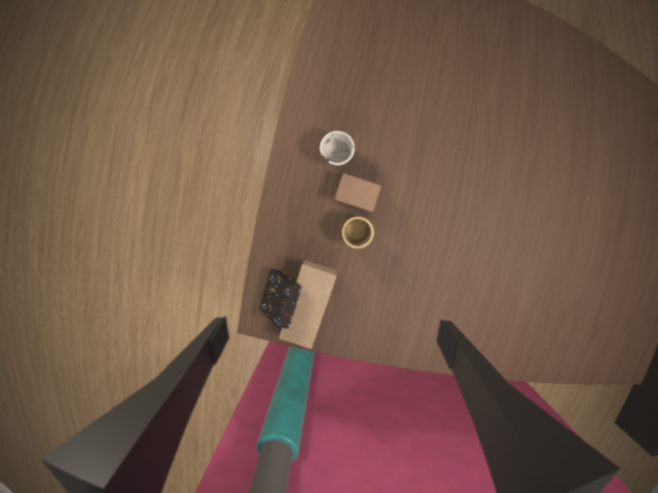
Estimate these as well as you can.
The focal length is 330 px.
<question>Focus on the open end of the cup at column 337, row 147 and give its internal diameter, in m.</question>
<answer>~0.048 m.</answer>
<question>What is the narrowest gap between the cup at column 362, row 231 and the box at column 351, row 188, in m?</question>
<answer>~0.013 m.</answer>
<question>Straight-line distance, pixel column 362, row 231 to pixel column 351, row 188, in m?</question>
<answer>~0.079 m.</answer>
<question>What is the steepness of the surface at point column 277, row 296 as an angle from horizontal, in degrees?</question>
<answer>~51°.</answer>
